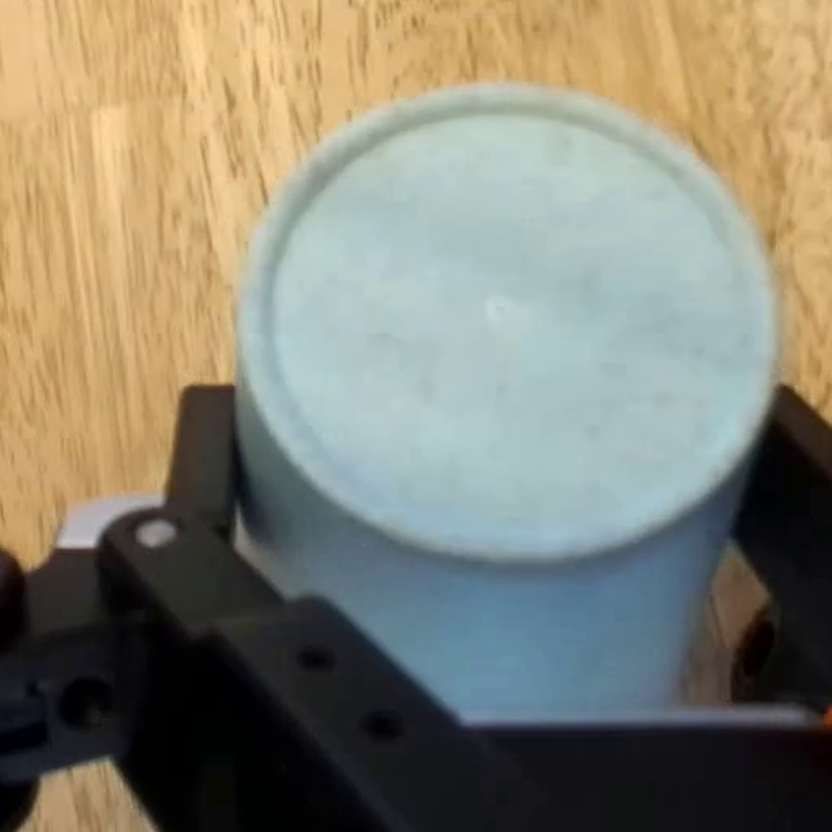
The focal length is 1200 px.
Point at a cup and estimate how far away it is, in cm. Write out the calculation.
Pixel: (511, 299)
Edge pixels: (237, 316), (744, 477)
Apparent span = √((744 - 237)² + (477 - 316)²) = 532 px
True span ≈ 5.0 cm
Depth = focal length × true span / apparent span = 1200 × 5.0 / 532 = 11.3 cm
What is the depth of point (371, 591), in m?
0.119
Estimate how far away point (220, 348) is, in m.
0.280
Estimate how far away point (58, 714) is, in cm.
11.5
